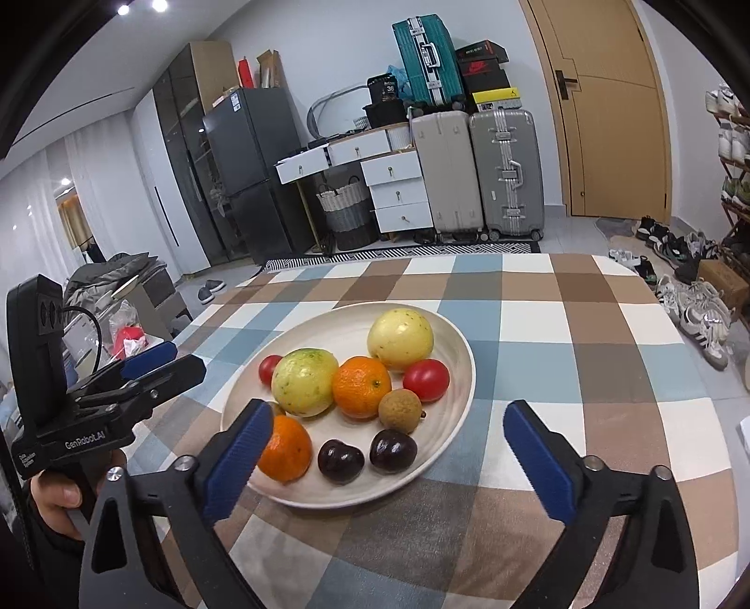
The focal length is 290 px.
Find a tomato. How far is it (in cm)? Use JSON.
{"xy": [428, 377], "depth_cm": 20.0}
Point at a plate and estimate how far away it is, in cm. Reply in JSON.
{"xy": [340, 330], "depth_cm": 30.6}
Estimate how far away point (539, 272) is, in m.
0.334
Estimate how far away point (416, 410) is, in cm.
18.2
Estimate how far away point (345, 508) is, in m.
0.157
